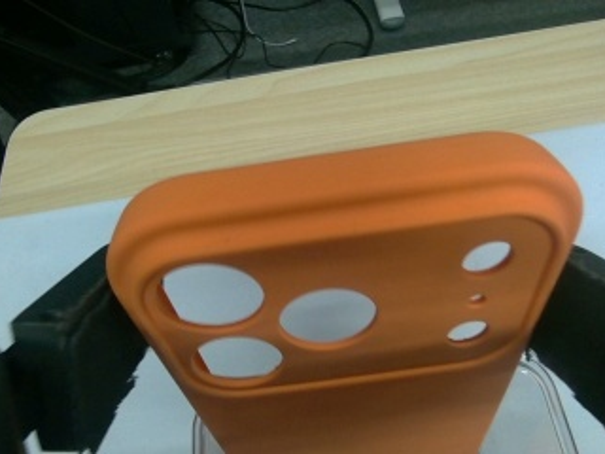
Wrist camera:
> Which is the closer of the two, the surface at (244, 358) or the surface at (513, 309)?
The surface at (513, 309).
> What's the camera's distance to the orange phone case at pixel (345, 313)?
0.20 m.
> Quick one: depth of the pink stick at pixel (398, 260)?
I don't see the pink stick anywhere in the frame.
